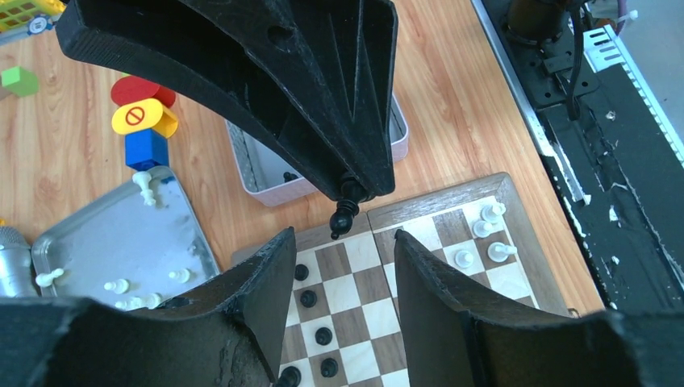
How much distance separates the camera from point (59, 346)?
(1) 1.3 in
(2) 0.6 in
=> 1
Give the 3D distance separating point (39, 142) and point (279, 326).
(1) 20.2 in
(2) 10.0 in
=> 1
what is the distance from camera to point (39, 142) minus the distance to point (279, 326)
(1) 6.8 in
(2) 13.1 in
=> 2
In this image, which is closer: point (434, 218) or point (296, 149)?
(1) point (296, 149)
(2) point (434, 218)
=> 1
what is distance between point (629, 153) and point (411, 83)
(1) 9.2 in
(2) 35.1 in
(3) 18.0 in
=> 1
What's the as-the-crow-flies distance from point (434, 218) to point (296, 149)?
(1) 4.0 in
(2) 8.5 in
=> 2
